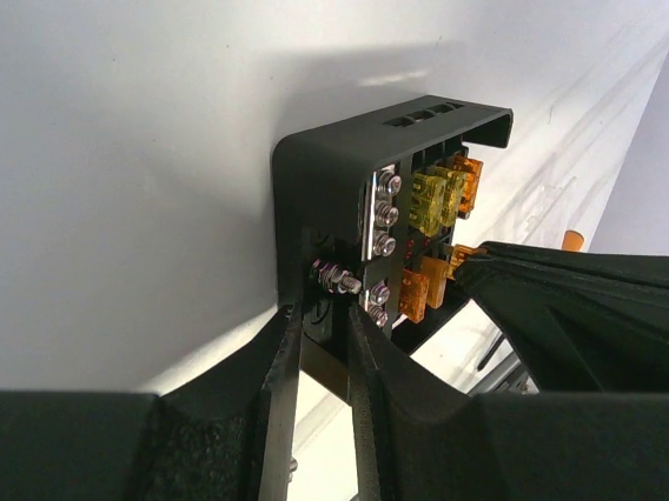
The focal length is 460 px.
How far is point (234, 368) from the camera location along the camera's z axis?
9.6 centimetres

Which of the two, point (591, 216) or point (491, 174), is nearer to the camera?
point (491, 174)

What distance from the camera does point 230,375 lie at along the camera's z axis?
0.300 feet

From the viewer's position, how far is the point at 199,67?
10.0 cm

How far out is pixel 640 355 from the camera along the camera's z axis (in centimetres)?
12.6

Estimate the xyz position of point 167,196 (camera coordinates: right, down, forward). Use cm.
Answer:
(-3.9, -1.2, 10.6)

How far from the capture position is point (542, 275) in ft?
0.484

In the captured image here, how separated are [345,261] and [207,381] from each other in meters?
0.062

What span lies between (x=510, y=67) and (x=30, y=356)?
0.740ft

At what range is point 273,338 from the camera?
121 mm

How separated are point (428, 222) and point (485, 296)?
0.042 m

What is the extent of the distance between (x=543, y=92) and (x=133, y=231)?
0.833 ft

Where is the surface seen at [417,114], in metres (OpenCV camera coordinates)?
(0.026, -0.043, 0.148)

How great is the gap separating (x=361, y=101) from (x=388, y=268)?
0.054 metres

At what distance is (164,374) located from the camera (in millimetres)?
126

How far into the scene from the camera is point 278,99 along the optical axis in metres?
0.120

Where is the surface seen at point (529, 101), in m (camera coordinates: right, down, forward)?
(0.109, -0.083, 0.259)

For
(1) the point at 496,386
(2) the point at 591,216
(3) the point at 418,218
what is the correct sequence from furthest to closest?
(2) the point at 591,216, (1) the point at 496,386, (3) the point at 418,218

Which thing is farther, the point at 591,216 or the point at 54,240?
the point at 591,216

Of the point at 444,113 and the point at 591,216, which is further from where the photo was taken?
the point at 591,216

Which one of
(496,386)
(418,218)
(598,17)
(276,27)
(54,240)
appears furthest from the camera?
(496,386)

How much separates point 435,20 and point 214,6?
9.2 centimetres

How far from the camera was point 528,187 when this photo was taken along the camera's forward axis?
317 millimetres
